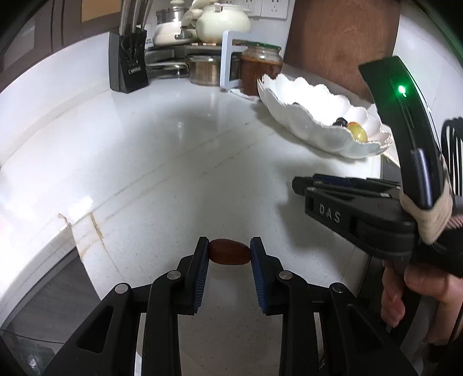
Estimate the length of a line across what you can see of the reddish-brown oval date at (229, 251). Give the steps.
Actual span ~ 1.7 cm
Opposite edges: (229, 265), (230, 239)
Span in pixels = sqrt((230 - 229)**2 + (265 - 239)**2) = 26 px
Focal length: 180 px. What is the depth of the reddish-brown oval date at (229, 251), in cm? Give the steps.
Distance = focal length * actual span / span in pixels = 180 * 1.7 / 26 = 11.8 cm
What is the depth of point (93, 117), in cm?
31.0
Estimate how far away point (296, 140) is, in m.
0.272
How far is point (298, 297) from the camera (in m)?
0.061
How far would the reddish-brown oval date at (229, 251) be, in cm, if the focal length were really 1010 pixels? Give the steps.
Distance = focal length * actual span / span in pixels = 1010 * 1.7 / 26 = 66.0 cm
